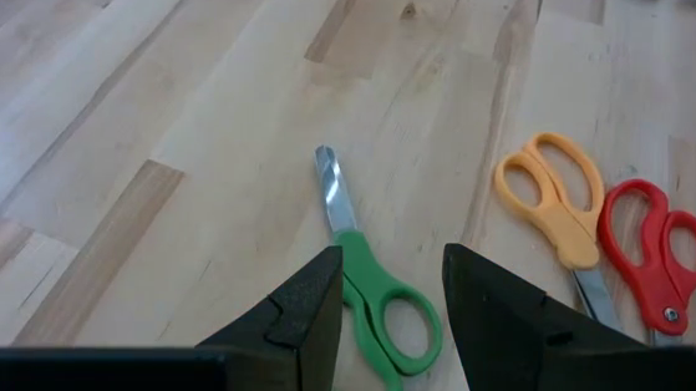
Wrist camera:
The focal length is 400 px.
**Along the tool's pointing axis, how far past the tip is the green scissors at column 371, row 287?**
0.057 meters

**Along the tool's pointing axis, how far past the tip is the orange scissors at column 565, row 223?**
0.084 meters

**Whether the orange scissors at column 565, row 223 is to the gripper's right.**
yes

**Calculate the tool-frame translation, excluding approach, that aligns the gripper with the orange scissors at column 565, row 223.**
right: 0.093 meters; down: 0.027 meters

